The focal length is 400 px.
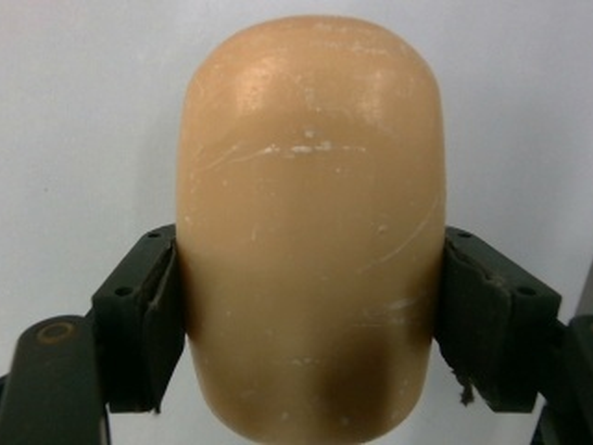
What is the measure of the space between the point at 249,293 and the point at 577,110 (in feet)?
0.376

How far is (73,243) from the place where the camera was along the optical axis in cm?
12.7

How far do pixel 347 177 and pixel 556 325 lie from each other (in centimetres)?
4.3

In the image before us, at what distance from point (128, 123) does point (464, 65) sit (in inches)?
4.02

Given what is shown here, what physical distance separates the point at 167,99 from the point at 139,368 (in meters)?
0.083

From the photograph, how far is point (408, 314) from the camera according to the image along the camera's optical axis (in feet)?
0.261

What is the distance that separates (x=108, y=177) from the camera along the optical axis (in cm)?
12.4

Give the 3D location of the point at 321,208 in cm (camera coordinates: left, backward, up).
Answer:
(-0.4, -7.0, 0.2)

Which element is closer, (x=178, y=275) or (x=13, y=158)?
(x=178, y=275)

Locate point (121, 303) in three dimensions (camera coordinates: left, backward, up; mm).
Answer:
(29, -65, -13)

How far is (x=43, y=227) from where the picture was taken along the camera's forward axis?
0.413 feet

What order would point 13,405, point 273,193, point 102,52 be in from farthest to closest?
1. point 102,52
2. point 273,193
3. point 13,405

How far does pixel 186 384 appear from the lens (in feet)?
0.451

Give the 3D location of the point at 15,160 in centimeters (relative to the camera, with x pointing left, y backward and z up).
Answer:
(8.9, -12.2, 2.0)

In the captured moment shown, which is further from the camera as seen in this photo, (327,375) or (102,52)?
(102,52)

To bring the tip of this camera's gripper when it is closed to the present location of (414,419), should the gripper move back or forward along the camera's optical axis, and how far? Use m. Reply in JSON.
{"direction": "forward", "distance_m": 0.025}

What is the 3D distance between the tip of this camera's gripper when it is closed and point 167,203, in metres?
0.047

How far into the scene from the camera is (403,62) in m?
0.071

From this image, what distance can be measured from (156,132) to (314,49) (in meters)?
0.071

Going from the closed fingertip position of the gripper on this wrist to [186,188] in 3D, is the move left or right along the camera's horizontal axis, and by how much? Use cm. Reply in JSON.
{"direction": "left", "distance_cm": 2.4}

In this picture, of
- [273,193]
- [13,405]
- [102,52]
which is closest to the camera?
[13,405]

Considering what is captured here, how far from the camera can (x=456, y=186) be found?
0.416 feet

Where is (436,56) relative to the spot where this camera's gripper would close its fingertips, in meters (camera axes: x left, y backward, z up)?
(-0.038, -0.006, 0.056)

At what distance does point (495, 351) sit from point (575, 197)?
0.082 meters

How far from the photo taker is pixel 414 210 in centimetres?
7.5

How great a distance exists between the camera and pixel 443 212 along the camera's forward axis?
0.082 metres

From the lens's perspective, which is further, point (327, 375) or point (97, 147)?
point (97, 147)
